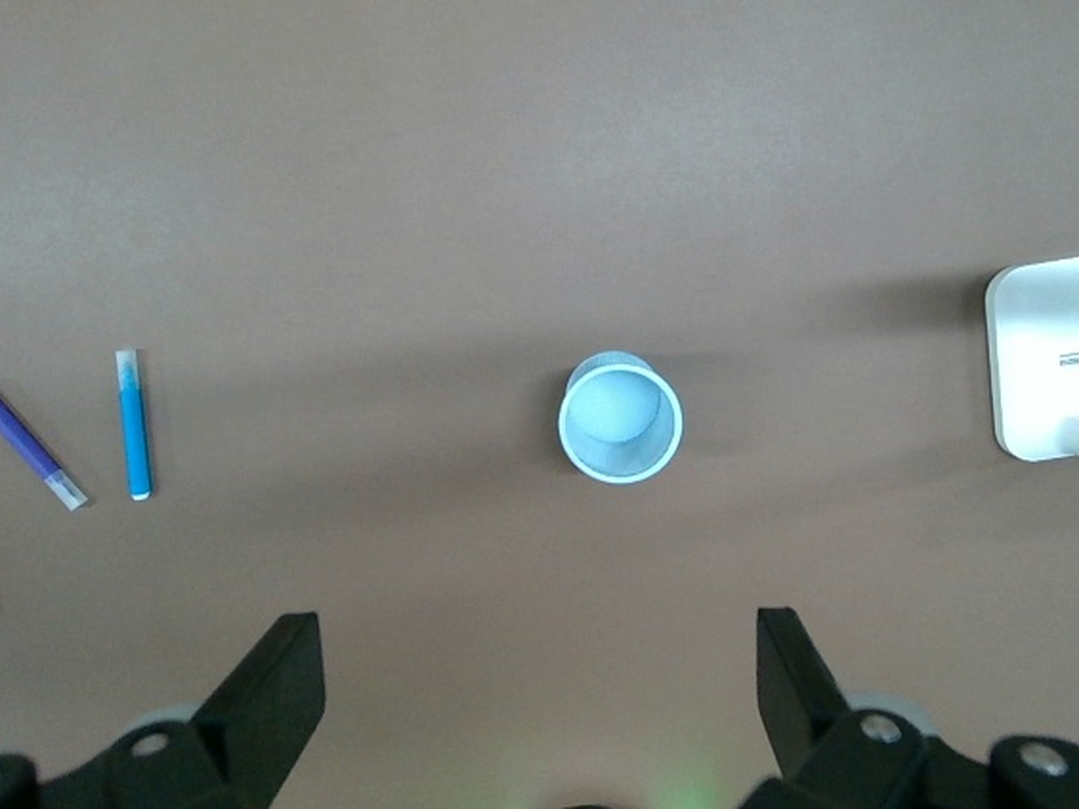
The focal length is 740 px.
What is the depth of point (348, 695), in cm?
67.9
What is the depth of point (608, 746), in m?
0.687
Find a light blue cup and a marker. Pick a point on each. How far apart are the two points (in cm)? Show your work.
Light blue cup: at (619, 413), depth ≈ 61.9 cm
Marker: at (128, 359), depth ≈ 62.4 cm
Gap in the image plane ≈ 41.9 cm
Depth gap = 62.4 - 61.9 = 0.5 cm
Straight-line distance = sqrt(gap in the image plane^2 + depth gap^2) = sqrt(41.9^2 + 0.5^2) = 41.9 cm
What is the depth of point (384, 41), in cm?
58.3
